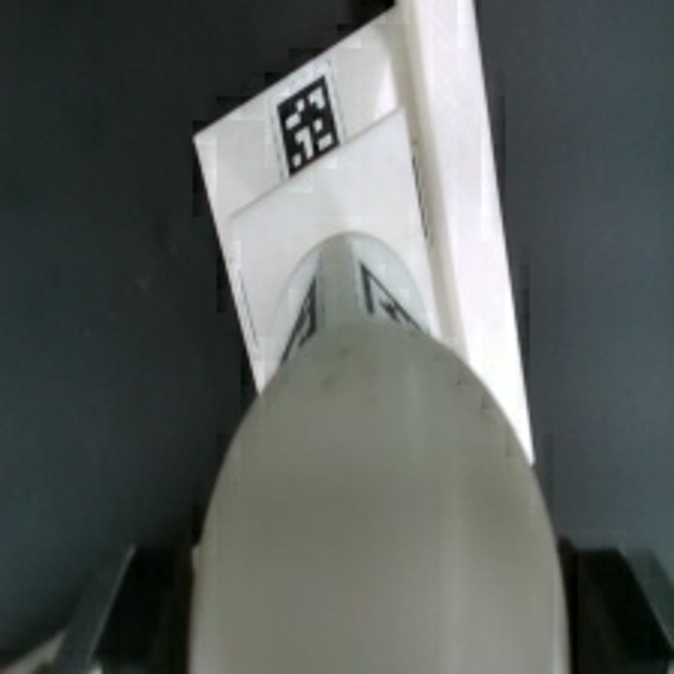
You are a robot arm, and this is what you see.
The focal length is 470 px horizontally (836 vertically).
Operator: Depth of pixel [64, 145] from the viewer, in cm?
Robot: 19.9
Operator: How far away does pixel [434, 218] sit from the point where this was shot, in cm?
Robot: 20.0
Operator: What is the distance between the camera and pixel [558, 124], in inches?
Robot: 8.5
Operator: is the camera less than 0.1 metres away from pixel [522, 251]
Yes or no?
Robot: No
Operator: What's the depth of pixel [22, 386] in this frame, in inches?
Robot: 8.5
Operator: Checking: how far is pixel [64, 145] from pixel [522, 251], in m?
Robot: 0.204
